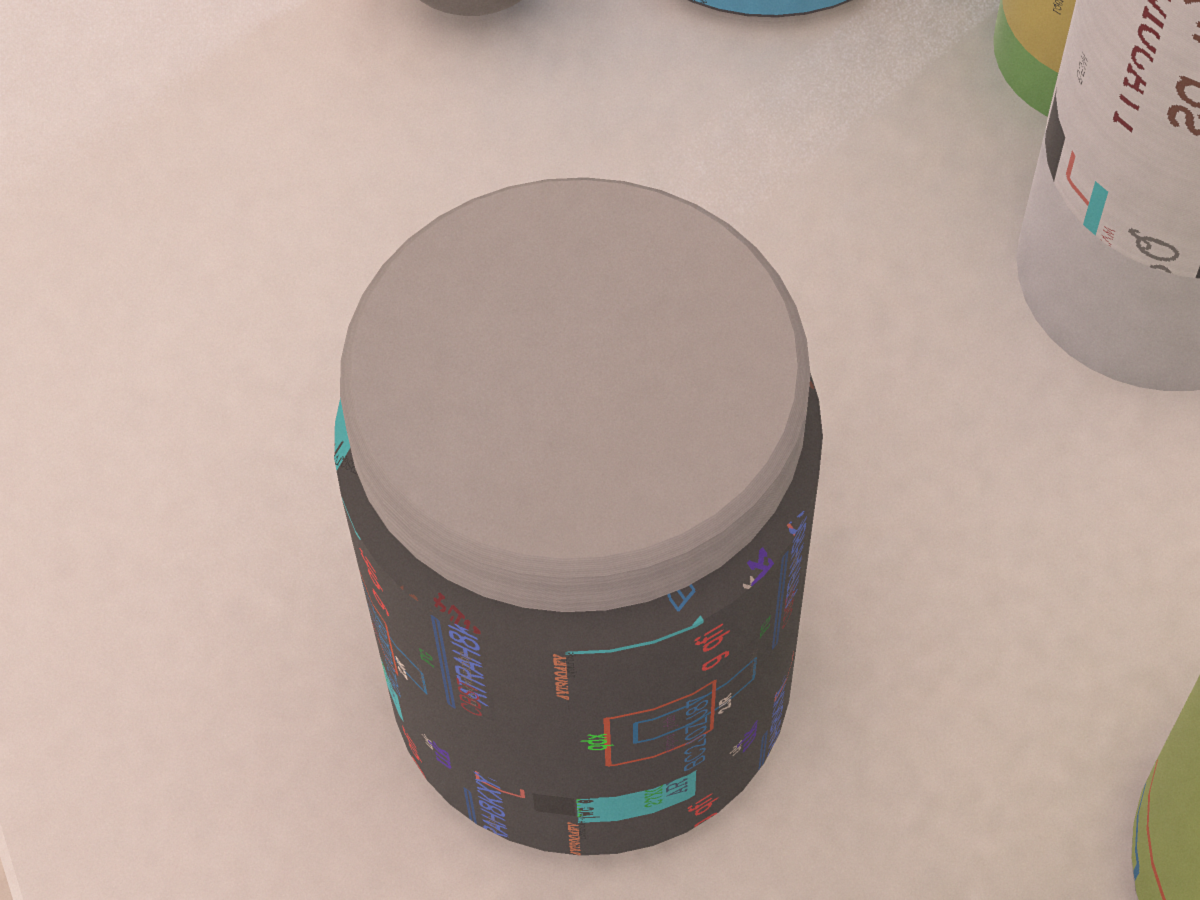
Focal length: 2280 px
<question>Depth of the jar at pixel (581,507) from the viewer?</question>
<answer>32.1 centimetres.</answer>
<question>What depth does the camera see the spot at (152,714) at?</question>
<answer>42.8 centimetres.</answer>
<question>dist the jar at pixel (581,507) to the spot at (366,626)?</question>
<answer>12.6 centimetres.</answer>
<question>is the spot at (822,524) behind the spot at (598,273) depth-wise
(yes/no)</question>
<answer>Yes.</answer>
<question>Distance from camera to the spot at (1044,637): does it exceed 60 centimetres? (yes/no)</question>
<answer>No.</answer>
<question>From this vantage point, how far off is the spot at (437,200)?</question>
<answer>48.6 centimetres.</answer>
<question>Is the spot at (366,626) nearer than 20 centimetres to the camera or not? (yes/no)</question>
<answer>No.</answer>
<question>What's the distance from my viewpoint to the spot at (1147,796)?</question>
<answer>39.7 centimetres.</answer>
